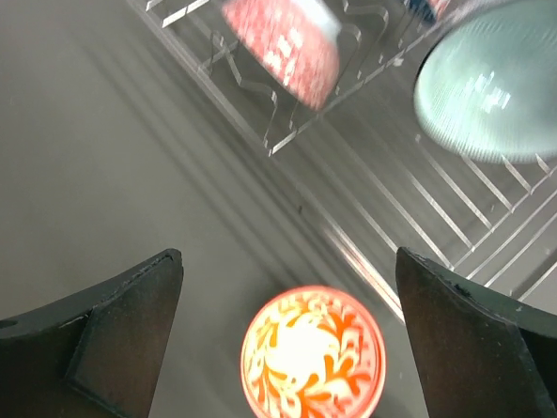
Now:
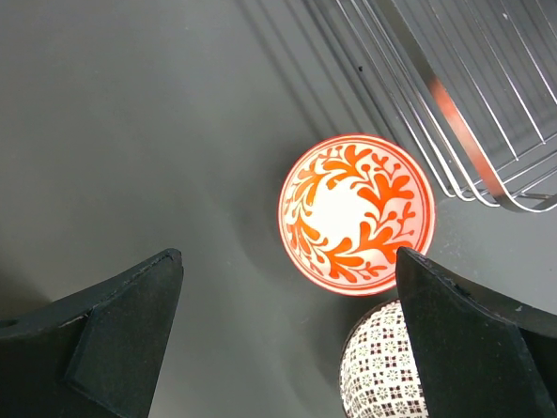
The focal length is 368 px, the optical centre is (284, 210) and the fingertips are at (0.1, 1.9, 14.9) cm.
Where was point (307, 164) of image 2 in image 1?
[268, 313]
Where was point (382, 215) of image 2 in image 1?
[342, 345]
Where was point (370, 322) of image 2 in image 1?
out of view
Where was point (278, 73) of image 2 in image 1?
[229, 229]
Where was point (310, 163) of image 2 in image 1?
[270, 312]
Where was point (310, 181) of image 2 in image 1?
[271, 325]
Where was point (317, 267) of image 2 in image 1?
[288, 413]
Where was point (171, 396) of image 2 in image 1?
out of view
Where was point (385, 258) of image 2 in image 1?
[350, 390]
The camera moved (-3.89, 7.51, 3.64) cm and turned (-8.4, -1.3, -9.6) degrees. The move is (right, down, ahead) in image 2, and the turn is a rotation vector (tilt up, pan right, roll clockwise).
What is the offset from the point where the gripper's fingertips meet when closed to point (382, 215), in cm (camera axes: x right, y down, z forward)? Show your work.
Match in image 1: (342, 345)
Lens distortion: small
Corrected for the turn = (342, 345) rotated by (8.4, 1.3, 9.6) degrees = (330, 295)
Shift in y = 295 - 215 = 80 px
Pixels from centre = 295 - 210 = 85 px
Depth = (focal length * move down - pixels from centre * move ahead) / shift = (368 * 7.51 - 85 * 3.64) / 80 = (2763.68 - 309.4) / 80 = 2454.28 / 80 = 30.7 cm
Right of the camera = (x - centre x) * depth / focal length = (382 - 284) * 30.7 / 368 = 8.2 cm
Down from the camera = (y - centre y) * depth / focal length = (215 - 210) * 30.7 / 368 = 0.4 cm
Offset = (right, down, depth) - fingertips = (8.2, 0.4, 30.7) - (0.1, 1.9, 14.9) = (8.1, -1.5, 15.8) cm
Between the fingers? no
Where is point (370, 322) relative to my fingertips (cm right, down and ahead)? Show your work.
Match in image 1: out of view, so can't triangulate
Depth ~ 25.9 cm
Right of the camera = (x - centre x) * depth / focal length = (370 - 284) * 25.9 / 368 = 6.1 cm
Down from the camera = (y - centre y) * depth / focal length = (322 - 210) * 25.9 / 368 = 7.9 cm
Offset = (right, down, depth) - fingertips = (6.1, 7.9, 25.9) - (0.1, 1.9, 14.9) = (6.0, 6.0, 11.0) cm
Between the fingers? no
